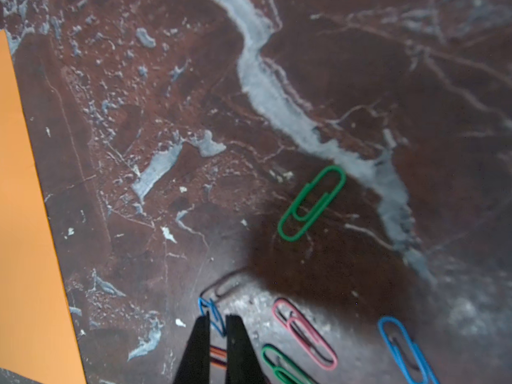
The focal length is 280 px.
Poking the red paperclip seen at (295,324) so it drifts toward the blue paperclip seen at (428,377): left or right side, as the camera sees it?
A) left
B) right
A) left
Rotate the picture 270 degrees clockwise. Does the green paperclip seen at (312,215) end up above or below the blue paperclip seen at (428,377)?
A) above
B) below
B) below
